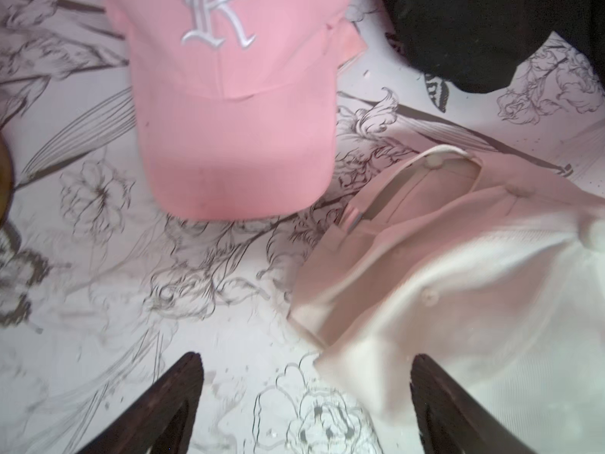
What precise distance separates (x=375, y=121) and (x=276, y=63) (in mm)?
118

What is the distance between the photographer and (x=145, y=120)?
0.199 metres

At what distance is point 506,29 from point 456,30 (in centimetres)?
4.1

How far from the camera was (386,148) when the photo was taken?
240 mm

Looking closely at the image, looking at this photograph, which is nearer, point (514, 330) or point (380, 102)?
point (514, 330)

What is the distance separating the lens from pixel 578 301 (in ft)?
0.334

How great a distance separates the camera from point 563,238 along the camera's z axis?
108 mm

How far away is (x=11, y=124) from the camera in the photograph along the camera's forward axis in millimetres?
213

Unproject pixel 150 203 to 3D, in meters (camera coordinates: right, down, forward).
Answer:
(-0.124, -0.018, 0.213)

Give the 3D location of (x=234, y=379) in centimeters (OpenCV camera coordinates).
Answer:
(-5.1, 10.7, 19.7)

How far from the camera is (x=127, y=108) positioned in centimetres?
22.4

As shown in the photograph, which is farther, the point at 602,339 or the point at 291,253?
the point at 291,253

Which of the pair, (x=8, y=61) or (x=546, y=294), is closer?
(x=546, y=294)

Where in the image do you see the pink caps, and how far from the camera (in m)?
(231,117), 0.173 m

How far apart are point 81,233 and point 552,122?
453 mm

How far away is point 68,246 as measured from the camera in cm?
20.2

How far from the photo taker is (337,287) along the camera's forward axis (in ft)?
0.534
